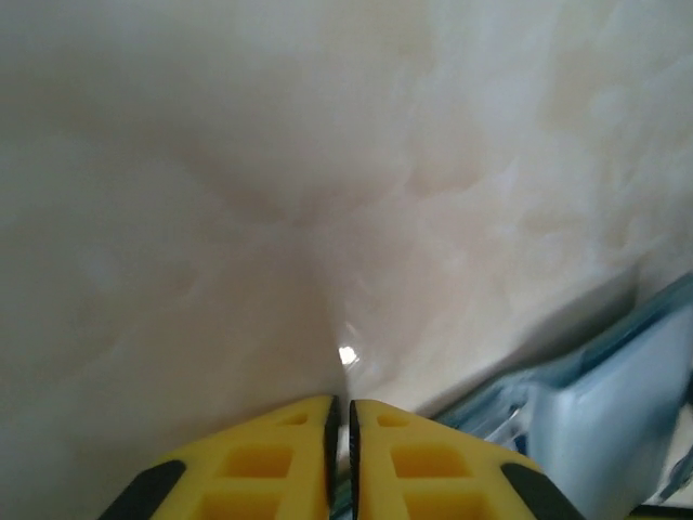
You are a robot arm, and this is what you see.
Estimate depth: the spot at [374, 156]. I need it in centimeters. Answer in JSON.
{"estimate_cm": 7.8}

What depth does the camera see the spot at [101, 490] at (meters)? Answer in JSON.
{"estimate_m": 0.073}

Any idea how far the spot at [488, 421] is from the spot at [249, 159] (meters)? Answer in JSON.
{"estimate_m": 0.096}

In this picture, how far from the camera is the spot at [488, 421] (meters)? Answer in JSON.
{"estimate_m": 0.117}

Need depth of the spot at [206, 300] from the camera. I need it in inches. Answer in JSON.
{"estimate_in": 2.8}

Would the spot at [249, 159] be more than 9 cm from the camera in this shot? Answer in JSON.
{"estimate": false}

